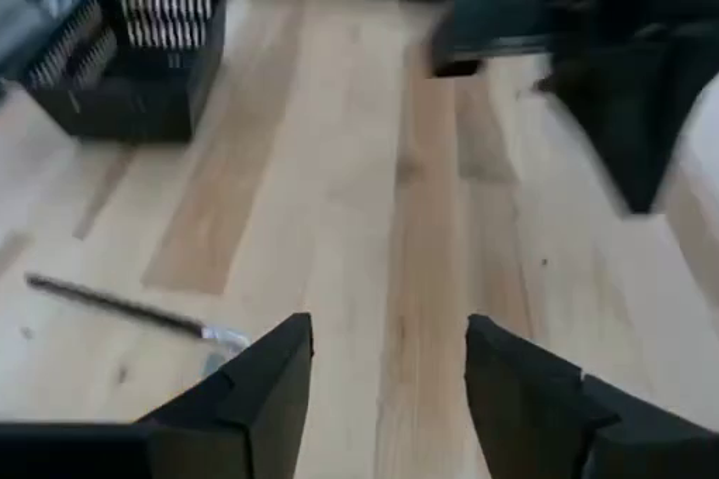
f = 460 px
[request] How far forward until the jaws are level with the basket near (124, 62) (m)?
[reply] 0.322 meters
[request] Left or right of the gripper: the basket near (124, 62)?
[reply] left
